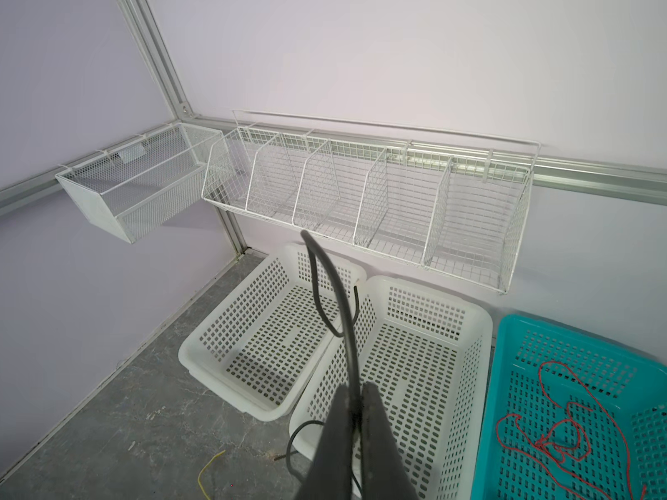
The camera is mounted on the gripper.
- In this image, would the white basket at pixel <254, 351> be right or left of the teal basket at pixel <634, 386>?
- left
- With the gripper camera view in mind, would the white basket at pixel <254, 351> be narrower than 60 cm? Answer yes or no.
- yes
